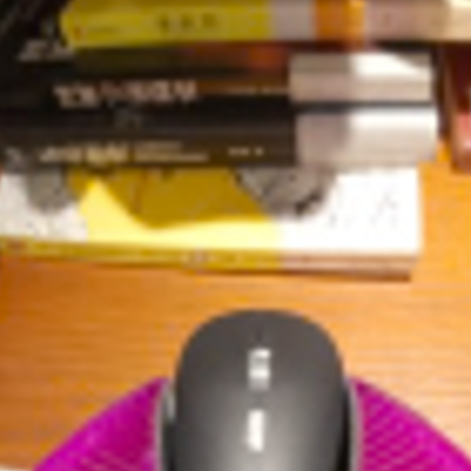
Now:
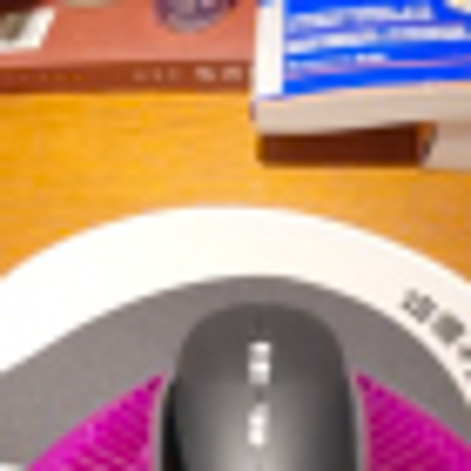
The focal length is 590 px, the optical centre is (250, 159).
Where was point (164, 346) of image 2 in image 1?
out of view
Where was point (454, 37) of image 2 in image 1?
out of view
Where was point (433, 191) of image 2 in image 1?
out of view
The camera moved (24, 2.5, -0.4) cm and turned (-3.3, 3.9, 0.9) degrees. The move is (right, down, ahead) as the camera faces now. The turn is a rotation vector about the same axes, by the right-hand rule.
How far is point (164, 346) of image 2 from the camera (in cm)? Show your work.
Same point in image 1: out of view, so can't triangulate
Estimated depth ~ 21.6 cm
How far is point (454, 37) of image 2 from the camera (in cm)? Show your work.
Same point in image 1: out of view, so can't triangulate
Estimated depth ~ 23.4 cm
